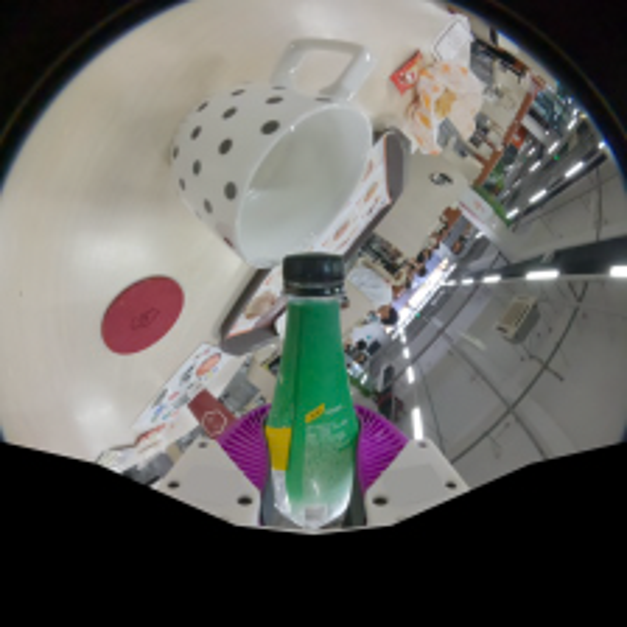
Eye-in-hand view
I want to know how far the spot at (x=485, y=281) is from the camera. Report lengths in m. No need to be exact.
roughly 5.1 meters

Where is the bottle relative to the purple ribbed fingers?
between them

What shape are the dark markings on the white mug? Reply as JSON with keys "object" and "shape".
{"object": "dark markings on mug", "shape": "round"}

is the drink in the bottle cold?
can't tell from a photo

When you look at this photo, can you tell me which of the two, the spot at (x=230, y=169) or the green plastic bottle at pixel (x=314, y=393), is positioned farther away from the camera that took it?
the green plastic bottle at pixel (x=314, y=393)

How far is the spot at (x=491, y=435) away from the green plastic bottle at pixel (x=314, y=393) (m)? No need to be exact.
roughly 4.3 meters

